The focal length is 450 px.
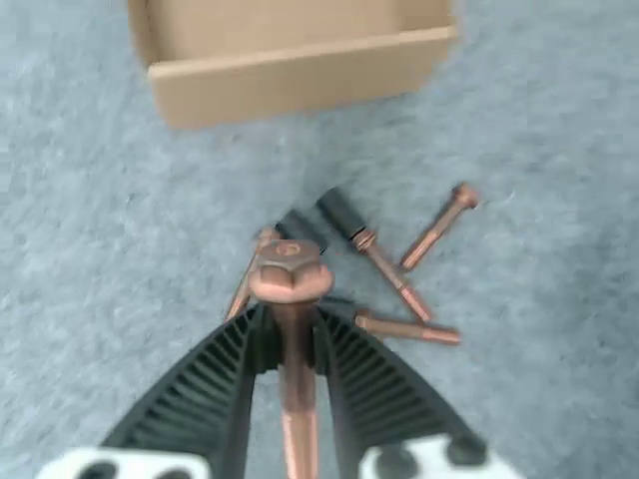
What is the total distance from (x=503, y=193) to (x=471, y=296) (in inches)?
3.30

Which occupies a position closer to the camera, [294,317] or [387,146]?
[294,317]

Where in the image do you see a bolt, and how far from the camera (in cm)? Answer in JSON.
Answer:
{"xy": [290, 279], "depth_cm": 12.3}

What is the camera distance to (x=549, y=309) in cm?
32.1

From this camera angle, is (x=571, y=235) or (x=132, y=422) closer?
(x=132, y=422)

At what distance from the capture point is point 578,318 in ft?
1.056

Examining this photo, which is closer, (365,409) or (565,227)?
(365,409)

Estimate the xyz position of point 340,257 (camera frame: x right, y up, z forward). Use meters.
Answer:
(0.015, -0.012, 0.309)

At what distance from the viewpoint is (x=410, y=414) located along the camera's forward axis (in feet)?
0.282

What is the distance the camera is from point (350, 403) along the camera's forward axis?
9.2 cm

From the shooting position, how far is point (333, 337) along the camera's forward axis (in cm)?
11.6

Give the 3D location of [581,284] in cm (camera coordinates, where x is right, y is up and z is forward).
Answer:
(19.1, -3.3, 32.8)

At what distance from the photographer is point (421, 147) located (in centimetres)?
33.7

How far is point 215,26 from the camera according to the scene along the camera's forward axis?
334 millimetres

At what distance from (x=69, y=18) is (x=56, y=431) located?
0.278m

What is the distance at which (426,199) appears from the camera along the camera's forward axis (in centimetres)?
32.8

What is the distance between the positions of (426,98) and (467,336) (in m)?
0.180

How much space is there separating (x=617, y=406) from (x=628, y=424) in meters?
0.014
